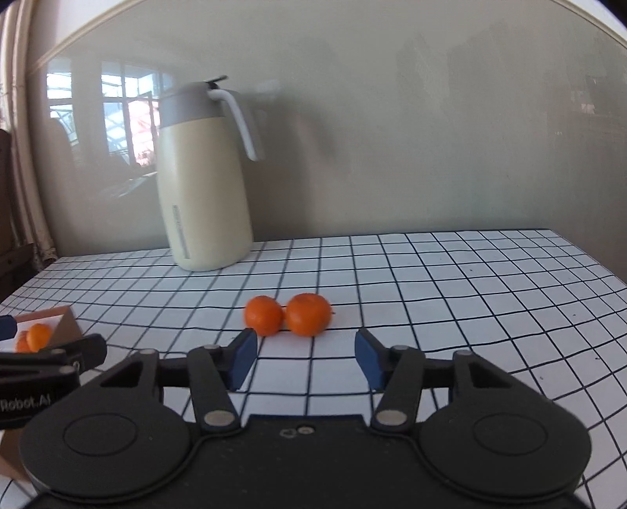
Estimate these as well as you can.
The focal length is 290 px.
Query: If each were laid down on its own shelf, which would need the shorter shelf, the cream thermos jug or the larger orange seen at (x=308, y=311)?
Result: the larger orange
Query: Could the robot's hand more easily wrap fully around the cream thermos jug than around the larger orange seen at (x=308, y=311)?
Result: no
Query: Which direction would be a mistaken instruction for sliding from the cream thermos jug over to the larger orange seen at (x=308, y=311) in this image, right or left?
Result: left
Query: With only the camera's flash lighting them and equally reflective surfaces, which should I tell someone will look brighter, the larger orange seen at (x=308, y=311) or the cream thermos jug?
Result: the larger orange
Query: If the column index for the larger orange seen at (x=308, y=311) were accidentally copied from the black grid, would it be too small or too large, with columns numbered left to right?
Result: too large
Query: If the image were wrongly displayed as its mirror image, which way would one look from the cream thermos jug to find the black grid, left or right?
Result: left
